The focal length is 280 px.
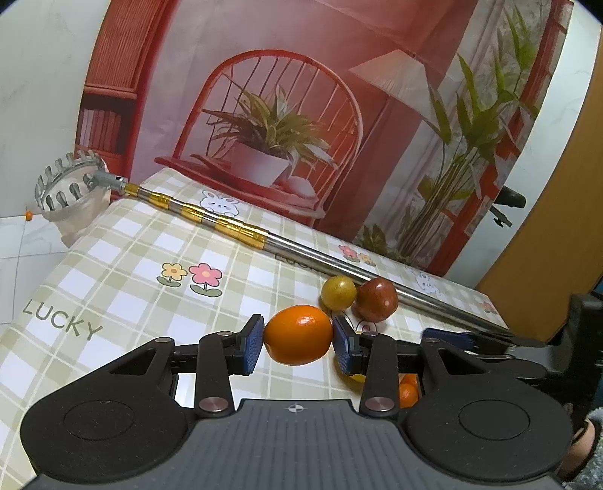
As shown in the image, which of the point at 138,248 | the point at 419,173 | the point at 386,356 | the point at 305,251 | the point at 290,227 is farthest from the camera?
the point at 419,173

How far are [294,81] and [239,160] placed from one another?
0.715 ft

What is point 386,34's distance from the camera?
1.498 ft

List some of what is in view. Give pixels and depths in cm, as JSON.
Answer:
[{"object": "checked tablecloth", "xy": [124, 287], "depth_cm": 24.5}, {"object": "small yellow-green fruit", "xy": [338, 293], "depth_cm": 33.9}, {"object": "orange fruit", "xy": [298, 332], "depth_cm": 12.8}, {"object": "long telescopic fruit-picker pole", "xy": [264, 238], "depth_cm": 39.1}, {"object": "red-brown fruit", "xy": [377, 300], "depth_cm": 34.3}]

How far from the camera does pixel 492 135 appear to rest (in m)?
0.595

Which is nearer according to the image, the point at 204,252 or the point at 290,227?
the point at 204,252

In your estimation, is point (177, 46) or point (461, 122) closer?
point (177, 46)

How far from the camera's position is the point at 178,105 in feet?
1.709

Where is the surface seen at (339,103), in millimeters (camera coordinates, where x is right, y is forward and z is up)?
(93, 552, 327)

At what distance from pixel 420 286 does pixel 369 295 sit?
23.7 cm

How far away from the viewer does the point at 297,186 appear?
2.177 ft

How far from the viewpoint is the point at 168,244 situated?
0.325 meters

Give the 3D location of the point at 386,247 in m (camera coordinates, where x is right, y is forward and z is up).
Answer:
(0.254, 0.780, 0.017)

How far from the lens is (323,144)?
1.990 feet

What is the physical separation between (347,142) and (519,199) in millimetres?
729

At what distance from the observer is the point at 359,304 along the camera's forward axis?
355mm

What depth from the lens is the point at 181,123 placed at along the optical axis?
0.546 m

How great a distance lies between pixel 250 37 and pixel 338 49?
0.614 feet
